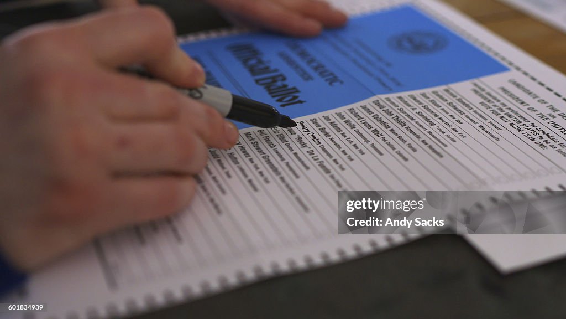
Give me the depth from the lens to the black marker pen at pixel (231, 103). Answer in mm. 383 mm
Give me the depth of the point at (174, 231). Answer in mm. 348 mm
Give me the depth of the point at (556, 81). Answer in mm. 450 mm
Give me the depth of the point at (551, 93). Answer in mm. 437 mm
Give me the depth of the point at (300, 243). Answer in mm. 345 mm
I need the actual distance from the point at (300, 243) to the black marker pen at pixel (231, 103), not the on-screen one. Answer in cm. 9 cm
